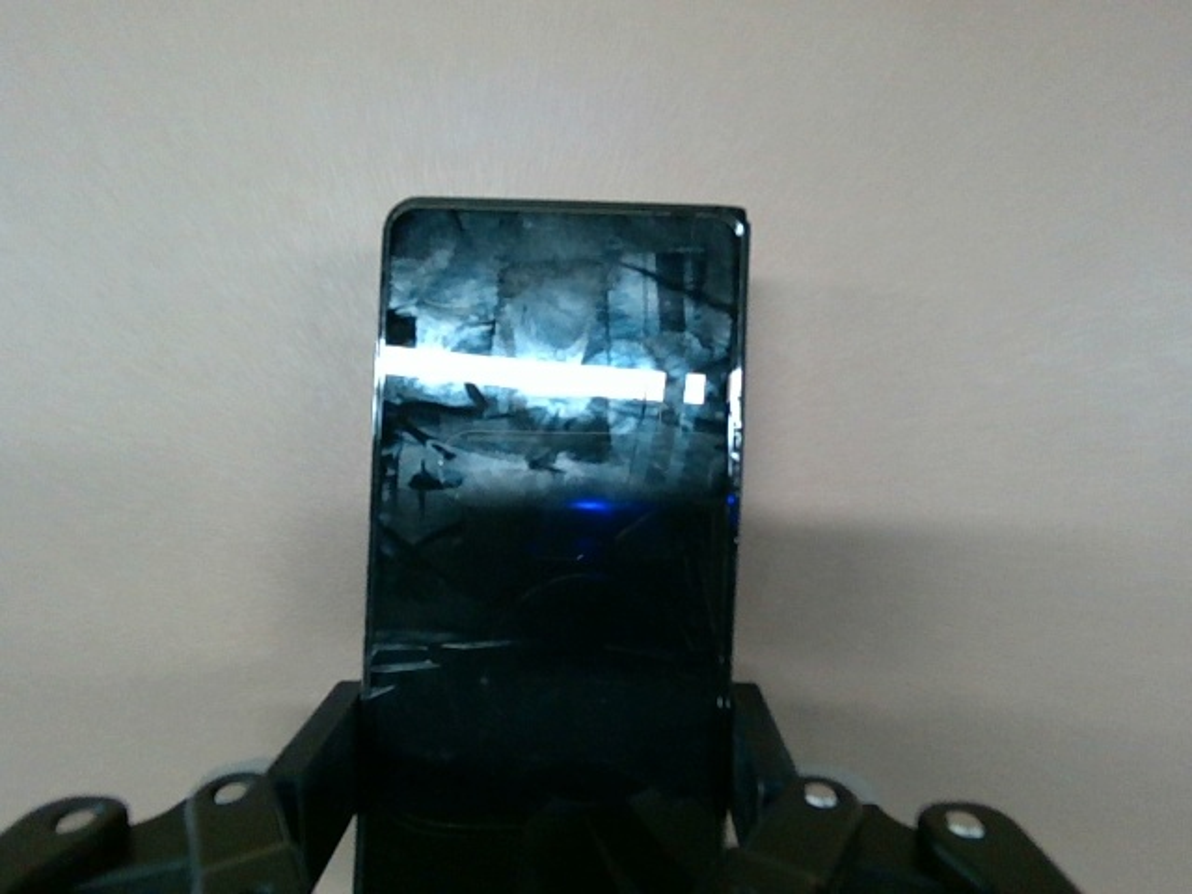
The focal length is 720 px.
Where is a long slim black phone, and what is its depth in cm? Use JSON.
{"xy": [561, 339], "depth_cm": 13.8}
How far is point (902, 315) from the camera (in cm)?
17.4
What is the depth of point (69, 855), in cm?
9.5
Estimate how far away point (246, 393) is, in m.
0.171
